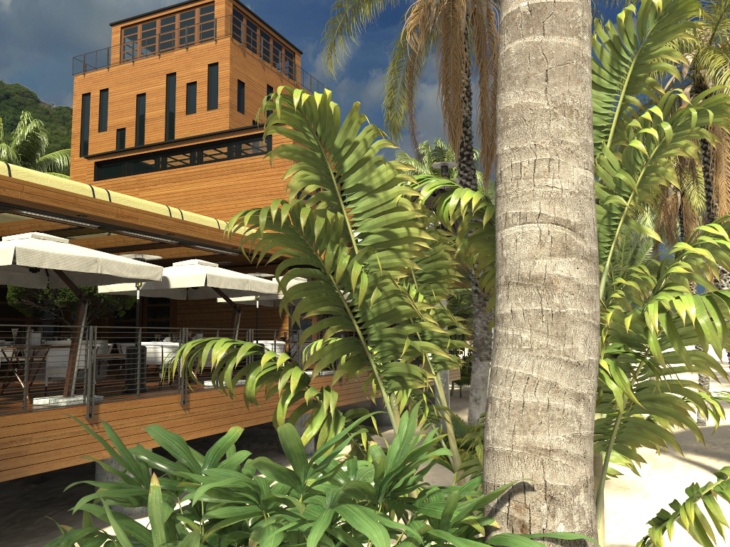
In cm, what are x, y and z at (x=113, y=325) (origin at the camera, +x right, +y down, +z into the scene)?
(-801, 203, 2015)

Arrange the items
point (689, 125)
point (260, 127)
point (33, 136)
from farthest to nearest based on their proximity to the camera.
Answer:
point (33, 136)
point (260, 127)
point (689, 125)

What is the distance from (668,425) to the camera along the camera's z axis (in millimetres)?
5558

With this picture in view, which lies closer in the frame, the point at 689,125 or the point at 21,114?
the point at 689,125

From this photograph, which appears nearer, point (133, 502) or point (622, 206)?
point (133, 502)

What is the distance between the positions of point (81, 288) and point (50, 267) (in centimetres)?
568

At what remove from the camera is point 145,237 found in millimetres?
13300

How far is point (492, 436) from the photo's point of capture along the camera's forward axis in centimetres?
238

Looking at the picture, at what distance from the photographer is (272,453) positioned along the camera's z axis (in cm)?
1407

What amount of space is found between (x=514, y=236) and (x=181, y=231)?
1143 cm

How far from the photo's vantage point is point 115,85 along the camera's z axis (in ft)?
107

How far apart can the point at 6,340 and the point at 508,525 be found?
725 inches

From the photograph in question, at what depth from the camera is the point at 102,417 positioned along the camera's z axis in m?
8.15

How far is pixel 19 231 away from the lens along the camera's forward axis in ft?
42.0

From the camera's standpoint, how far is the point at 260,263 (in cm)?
1799

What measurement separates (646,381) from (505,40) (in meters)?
2.17

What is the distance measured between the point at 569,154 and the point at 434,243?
12.3ft

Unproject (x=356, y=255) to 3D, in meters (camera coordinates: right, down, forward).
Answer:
(-0.05, -0.03, 3.57)

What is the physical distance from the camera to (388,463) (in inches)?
111

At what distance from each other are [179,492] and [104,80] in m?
34.6

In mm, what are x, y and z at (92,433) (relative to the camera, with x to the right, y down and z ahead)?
(-1027, 648, 2380)

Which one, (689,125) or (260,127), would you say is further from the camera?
(260,127)

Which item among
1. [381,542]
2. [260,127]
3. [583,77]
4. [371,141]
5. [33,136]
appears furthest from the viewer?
[33,136]
